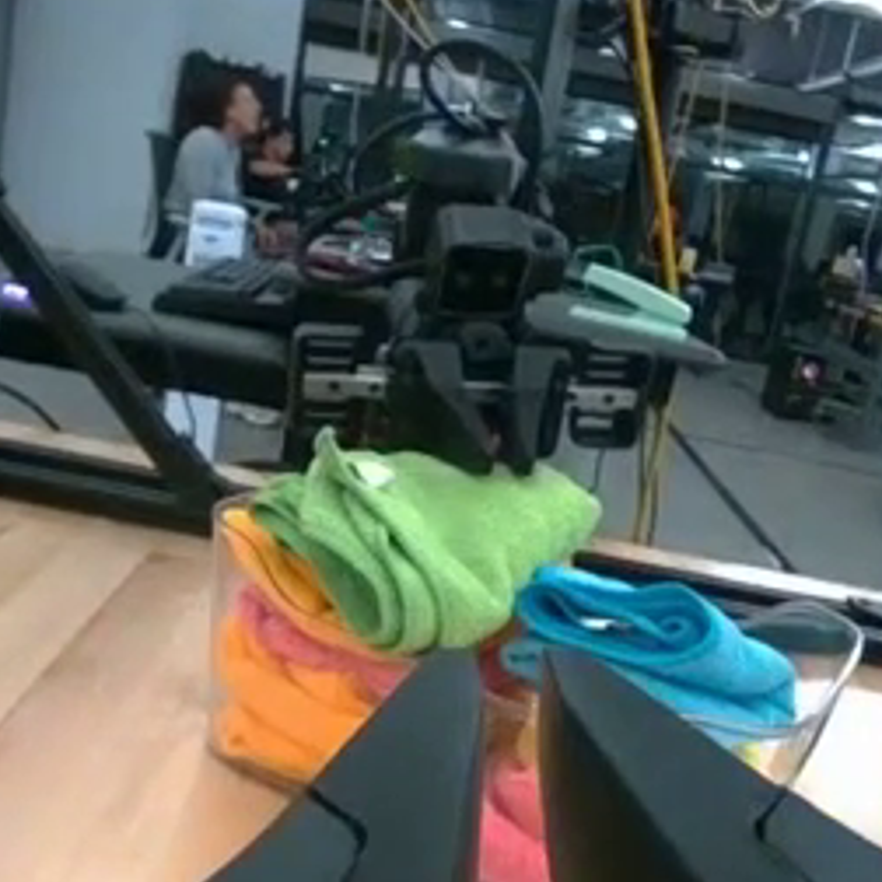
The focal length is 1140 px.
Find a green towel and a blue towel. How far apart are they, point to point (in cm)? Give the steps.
Green towel: at (418, 537), depth ≈ 44.7 cm
Blue towel: at (652, 631), depth ≈ 44.3 cm
Gap in the image plane ≈ 9.8 cm
Depth gap = 44.7 − 44.3 = 0.4 cm
Total distance = √(gap in the image plane² + depth gap²) = √(9.8² + 0.4²) = 9.8 cm
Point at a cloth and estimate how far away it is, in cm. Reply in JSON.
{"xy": [288, 645], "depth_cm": 46.2}
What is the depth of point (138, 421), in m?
0.739
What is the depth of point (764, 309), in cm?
552.2
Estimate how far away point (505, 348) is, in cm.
56.9
